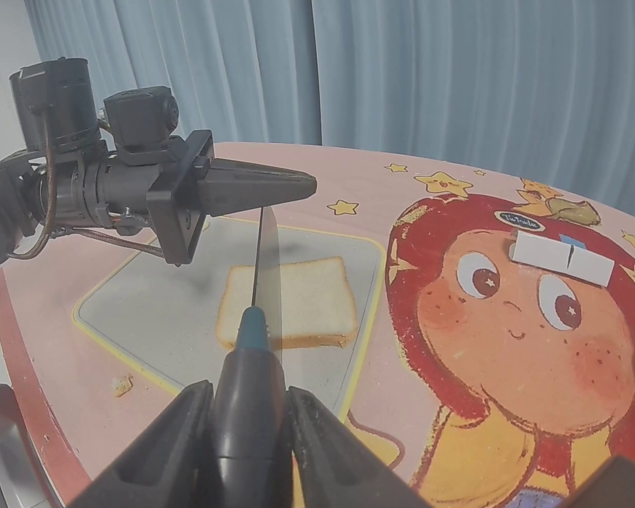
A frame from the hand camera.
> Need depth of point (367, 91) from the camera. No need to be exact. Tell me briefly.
34 inches from the camera.
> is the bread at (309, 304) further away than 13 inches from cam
No
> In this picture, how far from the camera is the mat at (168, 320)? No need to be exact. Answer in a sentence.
That's 7 inches.
